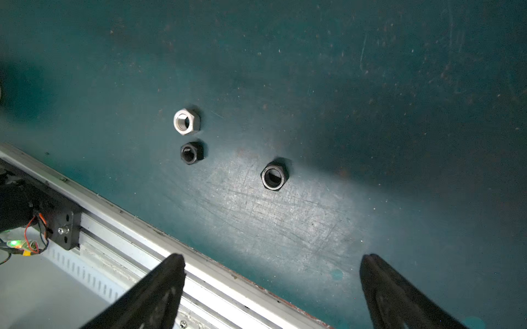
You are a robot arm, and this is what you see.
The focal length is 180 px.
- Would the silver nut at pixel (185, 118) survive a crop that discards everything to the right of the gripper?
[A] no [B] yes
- B
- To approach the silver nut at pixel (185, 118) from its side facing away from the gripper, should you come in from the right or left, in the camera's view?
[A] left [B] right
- A
